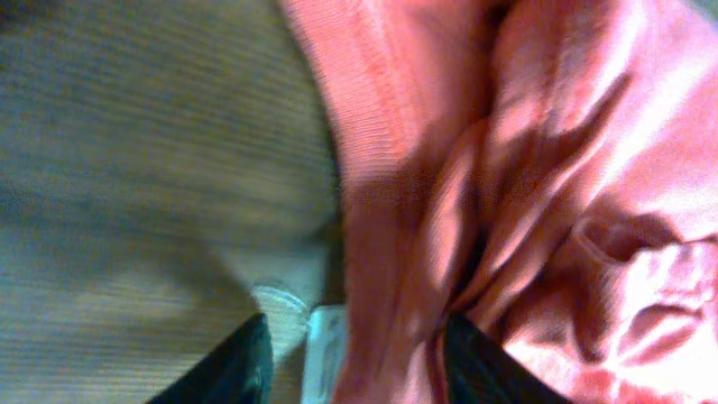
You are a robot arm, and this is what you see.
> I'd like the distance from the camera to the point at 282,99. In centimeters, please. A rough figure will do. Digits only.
9
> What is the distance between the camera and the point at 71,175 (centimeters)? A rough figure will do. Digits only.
8
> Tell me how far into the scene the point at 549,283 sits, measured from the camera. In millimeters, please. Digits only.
111
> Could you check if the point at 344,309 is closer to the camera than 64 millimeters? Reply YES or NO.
NO.
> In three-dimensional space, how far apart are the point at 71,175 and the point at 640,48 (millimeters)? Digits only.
146
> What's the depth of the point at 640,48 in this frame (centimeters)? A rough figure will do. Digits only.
10
